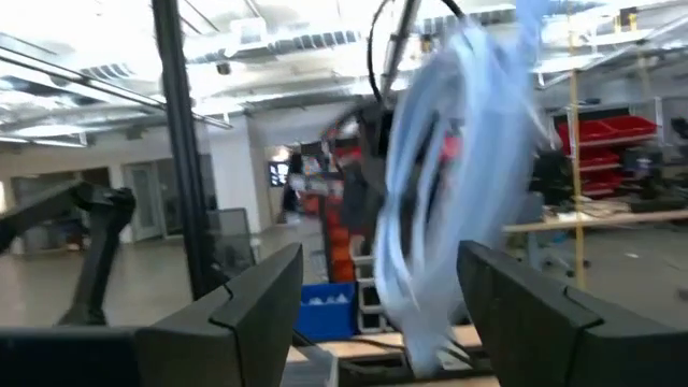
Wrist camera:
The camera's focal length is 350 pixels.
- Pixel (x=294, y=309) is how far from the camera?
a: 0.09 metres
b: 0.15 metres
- a
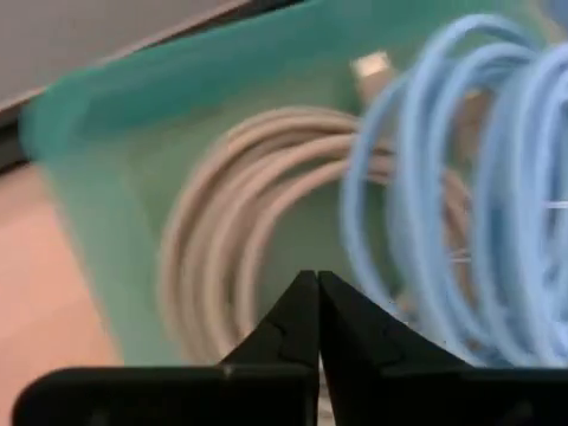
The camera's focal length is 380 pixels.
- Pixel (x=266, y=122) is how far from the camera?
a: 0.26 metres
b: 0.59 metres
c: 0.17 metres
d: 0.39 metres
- c
